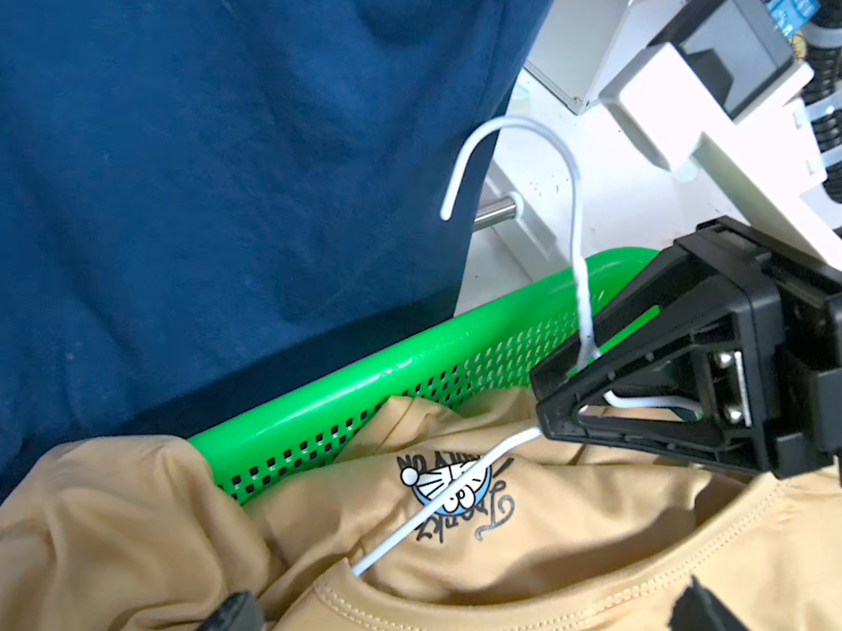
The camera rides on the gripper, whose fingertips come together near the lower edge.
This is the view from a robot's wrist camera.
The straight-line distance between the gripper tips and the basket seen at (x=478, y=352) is 18.4 centimeters.
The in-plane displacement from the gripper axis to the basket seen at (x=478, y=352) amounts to 0.1 centimeters to the right and 4.9 centimeters down.
